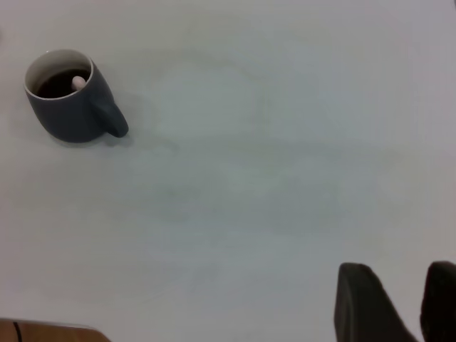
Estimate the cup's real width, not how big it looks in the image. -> 9.0 cm
